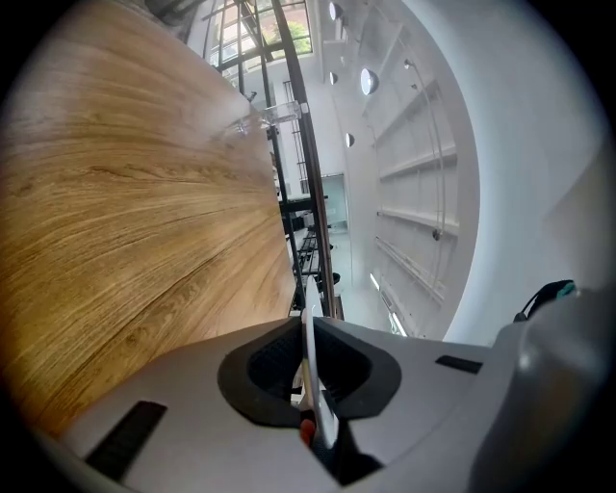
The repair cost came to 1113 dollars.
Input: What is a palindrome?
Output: A palindrome is a word or phrase that reads the same forwards and backwards.
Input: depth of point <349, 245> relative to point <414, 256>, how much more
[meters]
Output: 2.33m.
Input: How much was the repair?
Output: 1113 dollars
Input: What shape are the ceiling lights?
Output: The ceiling lights look round.
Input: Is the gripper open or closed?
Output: It looks closed
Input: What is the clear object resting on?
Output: The wooden surface
